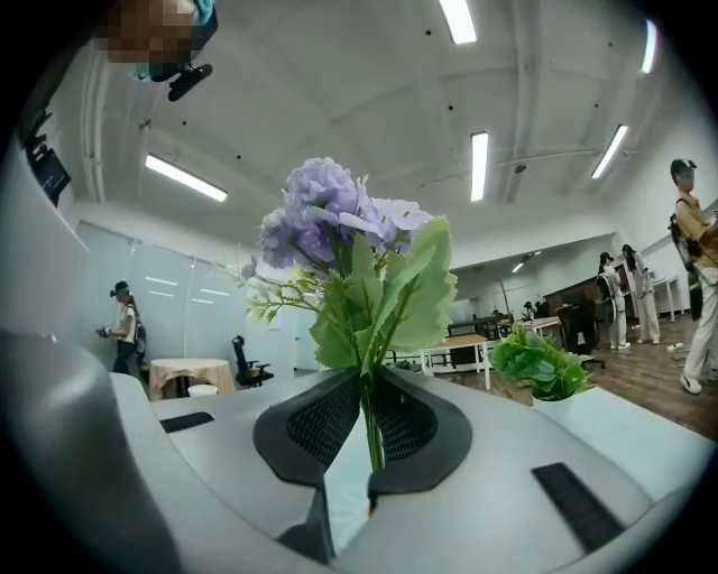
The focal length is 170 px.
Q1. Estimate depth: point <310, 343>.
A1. It's 4.251 meters away.

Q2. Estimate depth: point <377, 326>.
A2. It's 0.102 meters away.

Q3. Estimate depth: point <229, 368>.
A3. It's 1.675 meters away.

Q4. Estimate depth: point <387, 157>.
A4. It's 2.465 meters away.

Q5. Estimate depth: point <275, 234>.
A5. It's 0.113 meters away.

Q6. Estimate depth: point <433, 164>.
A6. It's 2.529 meters away.

